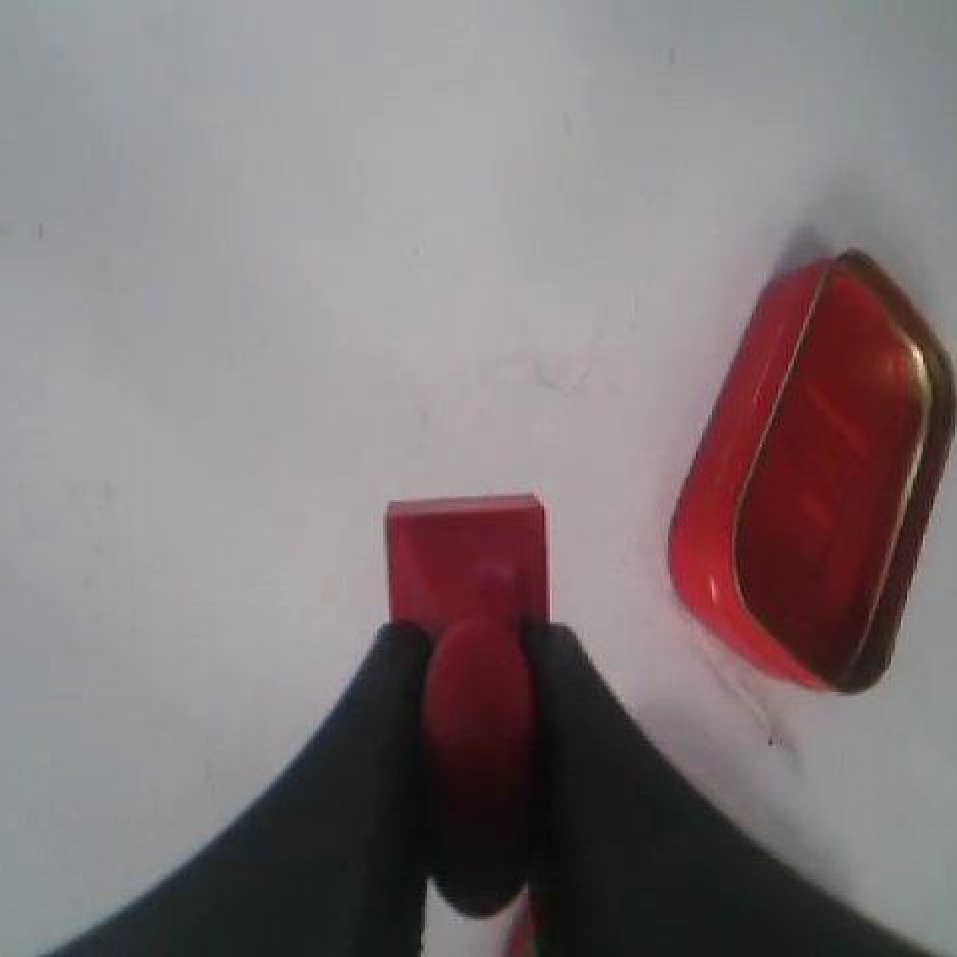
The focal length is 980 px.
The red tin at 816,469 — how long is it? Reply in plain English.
Measured end to end, the red tin at 816,469 is approximately 133mm.
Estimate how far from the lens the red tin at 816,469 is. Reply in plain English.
The estimated depth of the red tin at 816,469 from the camera is 310mm.
